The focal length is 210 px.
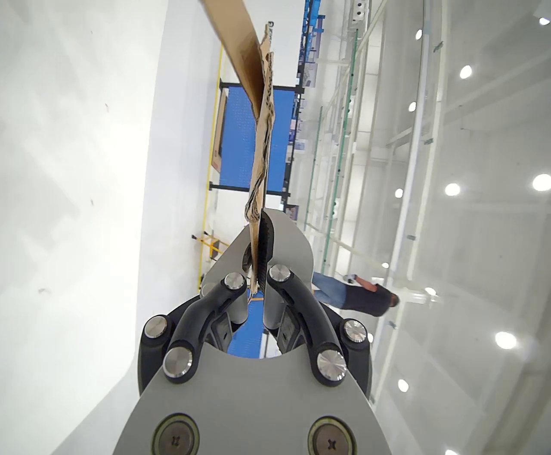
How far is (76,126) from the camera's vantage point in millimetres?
314

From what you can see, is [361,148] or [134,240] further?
[361,148]

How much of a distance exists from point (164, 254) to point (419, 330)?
15.703 ft

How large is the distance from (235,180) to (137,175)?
252.1cm

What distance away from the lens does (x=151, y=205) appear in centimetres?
162.6

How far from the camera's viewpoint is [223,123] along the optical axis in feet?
9.22

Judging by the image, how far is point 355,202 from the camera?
6.09m

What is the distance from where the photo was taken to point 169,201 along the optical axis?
1.88 meters

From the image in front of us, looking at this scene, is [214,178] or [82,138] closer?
[82,138]

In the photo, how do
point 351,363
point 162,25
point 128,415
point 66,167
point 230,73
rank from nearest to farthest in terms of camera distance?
point 351,363
point 66,167
point 162,25
point 128,415
point 230,73

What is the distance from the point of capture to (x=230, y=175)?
294.4 cm

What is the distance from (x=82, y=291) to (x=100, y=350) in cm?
14.9

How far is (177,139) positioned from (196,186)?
623mm

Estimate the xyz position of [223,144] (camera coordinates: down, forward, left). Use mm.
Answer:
(-1066, 2869, 568)

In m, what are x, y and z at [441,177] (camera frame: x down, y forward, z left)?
(-0.791, 3.503, -3.213)

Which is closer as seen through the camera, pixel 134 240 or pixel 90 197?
pixel 90 197

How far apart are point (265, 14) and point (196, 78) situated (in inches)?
59.41

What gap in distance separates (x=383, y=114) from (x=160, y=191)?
18.048ft

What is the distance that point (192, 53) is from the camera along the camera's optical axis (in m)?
1.87

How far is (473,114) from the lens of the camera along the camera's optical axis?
9.393 feet

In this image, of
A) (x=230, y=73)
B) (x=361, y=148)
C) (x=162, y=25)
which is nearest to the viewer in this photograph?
(x=162, y=25)

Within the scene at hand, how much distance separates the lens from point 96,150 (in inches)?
14.07

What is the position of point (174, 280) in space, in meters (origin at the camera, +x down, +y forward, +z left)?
(0.604, 2.129, 0.920)
